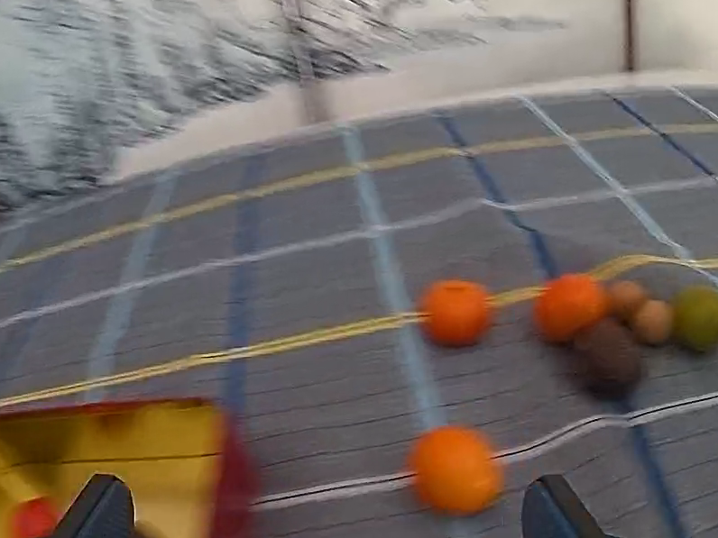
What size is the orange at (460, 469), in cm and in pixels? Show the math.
Actual size ≈ 3.6 cm
Edges: (414, 481), (496, 460)
Size in the image = sqrt((496 - 414)^2 + (481 - 460)^2) = 85 px
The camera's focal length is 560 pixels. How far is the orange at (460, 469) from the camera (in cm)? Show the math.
Depth = focal length * actual size / size in the image = 560 * 3.6 / 85 = 23.7 cm
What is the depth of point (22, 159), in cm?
67.0
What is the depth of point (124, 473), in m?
0.293
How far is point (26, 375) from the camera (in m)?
0.382
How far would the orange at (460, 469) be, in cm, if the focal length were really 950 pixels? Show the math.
Depth = focal length * actual size / size in the image = 950 * 3.6 / 85 = 40.2 cm
